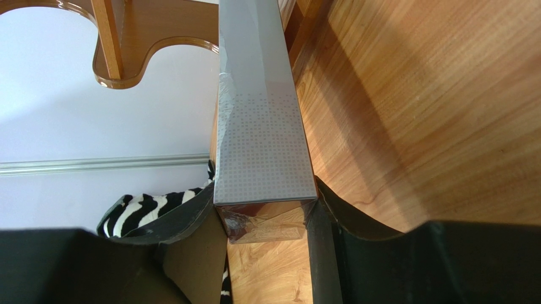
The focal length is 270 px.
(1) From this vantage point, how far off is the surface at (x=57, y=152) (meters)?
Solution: Approx. 0.832 meters.
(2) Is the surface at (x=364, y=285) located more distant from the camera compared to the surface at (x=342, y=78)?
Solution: No.
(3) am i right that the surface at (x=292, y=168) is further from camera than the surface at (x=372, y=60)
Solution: No.
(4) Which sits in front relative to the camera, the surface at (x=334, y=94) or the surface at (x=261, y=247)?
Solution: The surface at (x=334, y=94).
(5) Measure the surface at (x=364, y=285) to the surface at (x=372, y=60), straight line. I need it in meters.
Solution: Approx. 0.128 meters.
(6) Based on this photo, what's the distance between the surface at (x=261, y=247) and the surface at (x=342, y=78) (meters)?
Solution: Approx. 0.283 meters.
